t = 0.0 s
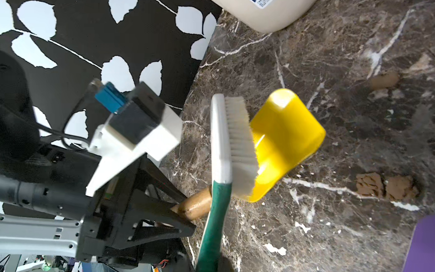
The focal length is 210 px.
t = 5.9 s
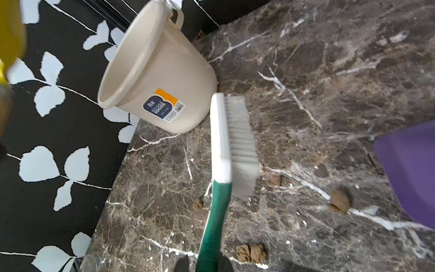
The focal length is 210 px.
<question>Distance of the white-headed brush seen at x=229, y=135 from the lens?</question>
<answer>0.144 m, roughly.</answer>
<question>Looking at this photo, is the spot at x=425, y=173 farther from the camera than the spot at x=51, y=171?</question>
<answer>No.</answer>
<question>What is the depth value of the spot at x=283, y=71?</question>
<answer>The depth is 0.364 m.</answer>
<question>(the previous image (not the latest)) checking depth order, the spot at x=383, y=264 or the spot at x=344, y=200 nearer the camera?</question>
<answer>I'd say the spot at x=383, y=264.</answer>
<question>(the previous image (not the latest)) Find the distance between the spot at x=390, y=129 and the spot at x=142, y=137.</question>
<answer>Looks like 0.222 m.</answer>
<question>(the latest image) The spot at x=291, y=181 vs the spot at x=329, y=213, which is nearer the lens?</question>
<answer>The closer one is the spot at x=329, y=213.</answer>
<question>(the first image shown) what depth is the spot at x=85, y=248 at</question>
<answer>It's 0.159 m away.</answer>
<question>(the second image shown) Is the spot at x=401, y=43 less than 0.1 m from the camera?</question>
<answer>No.</answer>
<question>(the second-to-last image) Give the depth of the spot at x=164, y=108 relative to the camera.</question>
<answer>About 0.157 m.</answer>
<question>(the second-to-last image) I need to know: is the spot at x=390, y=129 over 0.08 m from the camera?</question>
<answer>Yes.</answer>
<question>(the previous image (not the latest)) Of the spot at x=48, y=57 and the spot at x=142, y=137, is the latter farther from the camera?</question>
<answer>No.</answer>
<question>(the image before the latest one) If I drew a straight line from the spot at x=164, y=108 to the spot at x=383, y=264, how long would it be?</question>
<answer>About 0.213 m, straight-line.</answer>
